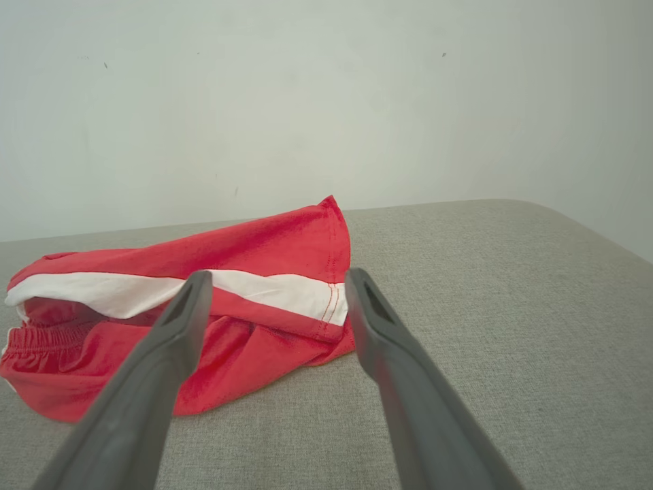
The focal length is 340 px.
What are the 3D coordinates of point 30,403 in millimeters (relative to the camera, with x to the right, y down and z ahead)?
(-202, 108, 192)

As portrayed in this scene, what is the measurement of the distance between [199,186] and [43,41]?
35.8cm

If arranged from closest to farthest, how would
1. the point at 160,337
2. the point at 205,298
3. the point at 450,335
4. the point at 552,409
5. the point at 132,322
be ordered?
1. the point at 160,337
2. the point at 205,298
3. the point at 552,409
4. the point at 132,322
5. the point at 450,335

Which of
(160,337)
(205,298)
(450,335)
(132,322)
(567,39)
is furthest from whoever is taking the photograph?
(567,39)

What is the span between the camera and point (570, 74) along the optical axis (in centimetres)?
61.5

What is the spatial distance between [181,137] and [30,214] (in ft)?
1.281

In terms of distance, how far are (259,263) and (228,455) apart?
0.487ft

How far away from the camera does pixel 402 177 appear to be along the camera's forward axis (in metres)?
0.672

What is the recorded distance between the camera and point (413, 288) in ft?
1.008

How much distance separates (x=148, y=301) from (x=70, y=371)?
74mm

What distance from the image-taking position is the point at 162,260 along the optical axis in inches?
9.65

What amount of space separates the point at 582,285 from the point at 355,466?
0.873ft

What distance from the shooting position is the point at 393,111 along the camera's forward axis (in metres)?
0.625

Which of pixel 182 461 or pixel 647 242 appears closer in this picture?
pixel 182 461

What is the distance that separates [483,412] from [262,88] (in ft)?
1.910

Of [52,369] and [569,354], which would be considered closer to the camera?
[52,369]

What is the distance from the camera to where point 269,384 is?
22.1 cm

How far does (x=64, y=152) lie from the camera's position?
605 mm

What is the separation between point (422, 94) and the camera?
61.8cm

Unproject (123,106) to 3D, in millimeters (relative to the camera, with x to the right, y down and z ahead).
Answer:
(-374, -256, 585)

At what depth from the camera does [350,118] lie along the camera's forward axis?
2.050 feet

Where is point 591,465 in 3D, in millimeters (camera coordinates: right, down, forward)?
(144, 119, 178)

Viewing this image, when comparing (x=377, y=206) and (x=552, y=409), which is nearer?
(x=552, y=409)
